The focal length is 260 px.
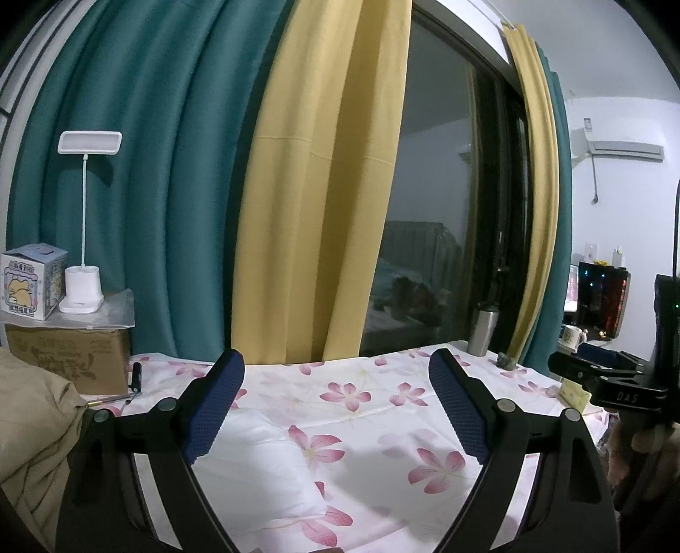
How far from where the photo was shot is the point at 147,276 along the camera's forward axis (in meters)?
0.412

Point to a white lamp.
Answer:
[83, 293]

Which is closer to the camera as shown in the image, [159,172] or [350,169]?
[159,172]

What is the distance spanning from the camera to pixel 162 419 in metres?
0.060

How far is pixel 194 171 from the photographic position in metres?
0.390

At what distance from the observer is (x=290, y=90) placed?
40.2 cm

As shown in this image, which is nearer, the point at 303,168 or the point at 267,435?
the point at 267,435

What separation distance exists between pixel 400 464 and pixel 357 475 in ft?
0.231

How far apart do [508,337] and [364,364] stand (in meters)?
0.823

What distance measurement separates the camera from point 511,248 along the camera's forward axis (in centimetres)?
103.5

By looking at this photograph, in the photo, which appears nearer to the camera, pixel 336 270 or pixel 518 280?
pixel 336 270

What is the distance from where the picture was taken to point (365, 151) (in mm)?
487

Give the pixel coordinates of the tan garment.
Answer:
(38,425)

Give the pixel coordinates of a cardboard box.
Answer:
(68,357)

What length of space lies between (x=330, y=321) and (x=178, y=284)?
1.141 feet

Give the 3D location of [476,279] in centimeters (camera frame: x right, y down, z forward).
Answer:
(70.3, -0.1, 118.3)

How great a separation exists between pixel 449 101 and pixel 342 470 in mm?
1473

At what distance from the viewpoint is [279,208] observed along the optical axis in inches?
18.12

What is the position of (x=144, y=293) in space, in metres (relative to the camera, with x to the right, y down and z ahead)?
(-0.386, 0.029, 0.423)

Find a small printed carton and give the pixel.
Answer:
[29,285]

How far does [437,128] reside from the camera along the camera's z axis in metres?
1.000
